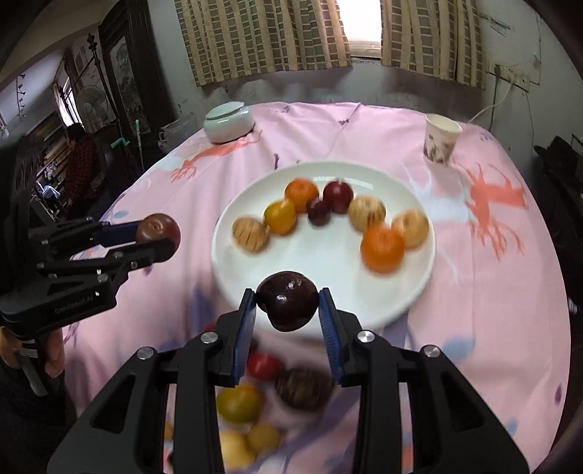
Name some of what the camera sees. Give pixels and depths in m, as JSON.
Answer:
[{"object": "white plate", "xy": [313, 263], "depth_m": 0.244}, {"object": "pale green lidded jar", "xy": [229, 120], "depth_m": 0.485}, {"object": "dark purple plum", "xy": [288, 301], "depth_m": 0.107}, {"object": "patterned paper cup", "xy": [441, 140], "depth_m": 0.286}]

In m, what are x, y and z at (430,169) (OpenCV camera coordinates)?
(0.247, -0.120, 0.322)

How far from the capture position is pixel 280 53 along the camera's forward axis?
0.796m

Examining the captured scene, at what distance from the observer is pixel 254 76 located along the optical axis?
3.269 feet

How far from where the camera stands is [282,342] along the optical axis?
19.6 centimetres

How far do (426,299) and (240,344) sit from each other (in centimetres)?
19.6

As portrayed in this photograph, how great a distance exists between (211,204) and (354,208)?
0.230 metres

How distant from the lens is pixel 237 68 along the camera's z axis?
0.949 m

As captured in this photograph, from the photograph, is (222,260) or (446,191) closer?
(222,260)

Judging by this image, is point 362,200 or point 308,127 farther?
point 308,127

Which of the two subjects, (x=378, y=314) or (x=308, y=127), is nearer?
(x=378, y=314)

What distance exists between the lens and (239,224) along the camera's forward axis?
248 millimetres

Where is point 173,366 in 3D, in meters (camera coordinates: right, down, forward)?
(-0.039, 0.044, 0.061)

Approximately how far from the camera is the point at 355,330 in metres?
0.081

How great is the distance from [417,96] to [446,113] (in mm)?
165

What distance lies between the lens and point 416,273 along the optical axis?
0.192 m

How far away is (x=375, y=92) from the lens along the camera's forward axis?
0.843m

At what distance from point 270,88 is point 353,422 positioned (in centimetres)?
133.2
